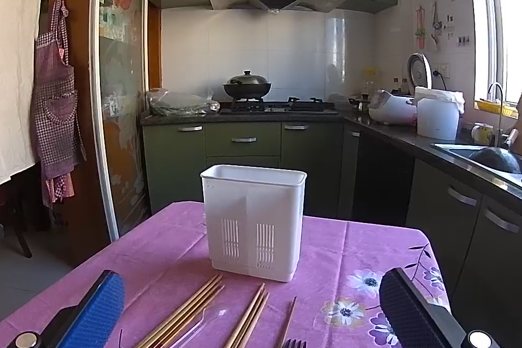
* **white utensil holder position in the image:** <253, 229>
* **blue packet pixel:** not found
